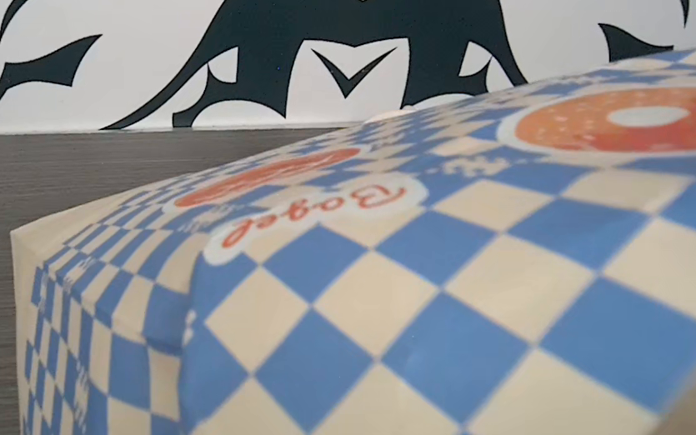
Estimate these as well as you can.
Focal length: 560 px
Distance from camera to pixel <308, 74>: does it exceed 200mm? yes
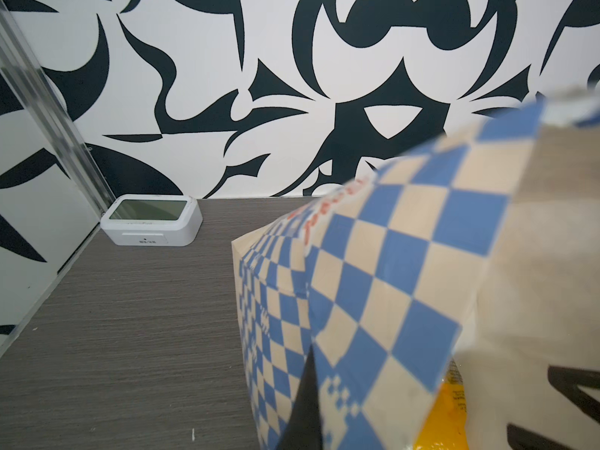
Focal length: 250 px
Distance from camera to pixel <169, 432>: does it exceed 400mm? no
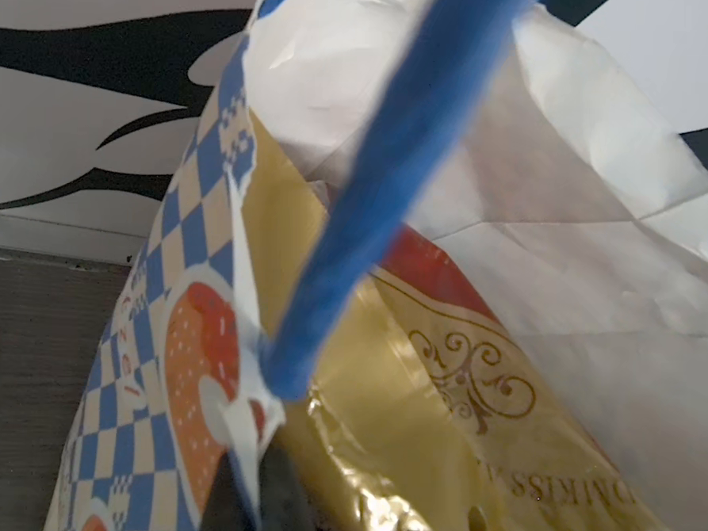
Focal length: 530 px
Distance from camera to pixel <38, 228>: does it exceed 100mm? yes
